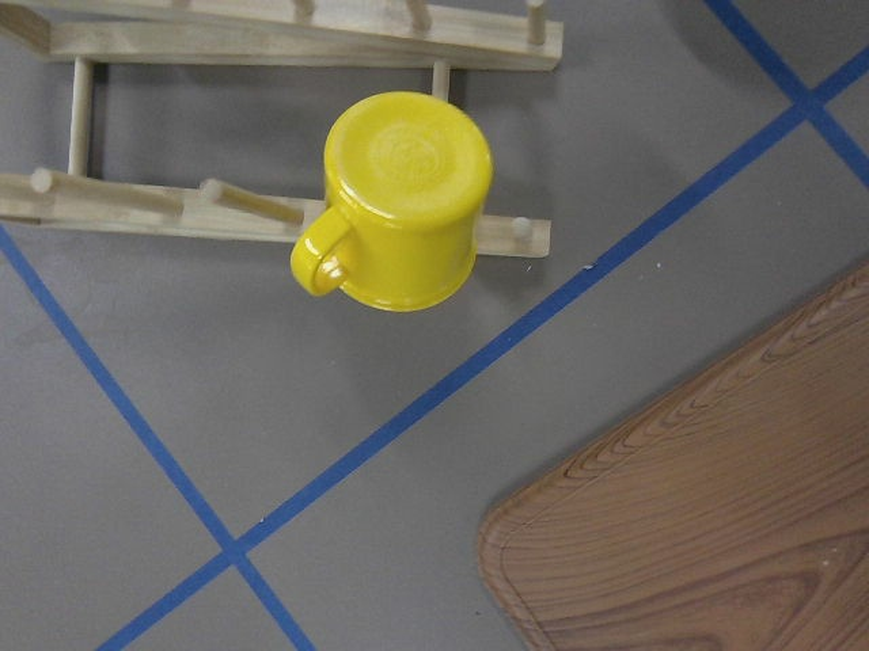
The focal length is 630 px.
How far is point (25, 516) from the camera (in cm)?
39.5
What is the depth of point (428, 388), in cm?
35.4
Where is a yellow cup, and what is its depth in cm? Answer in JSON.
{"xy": [409, 159], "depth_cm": 24.2}
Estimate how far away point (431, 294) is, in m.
0.284
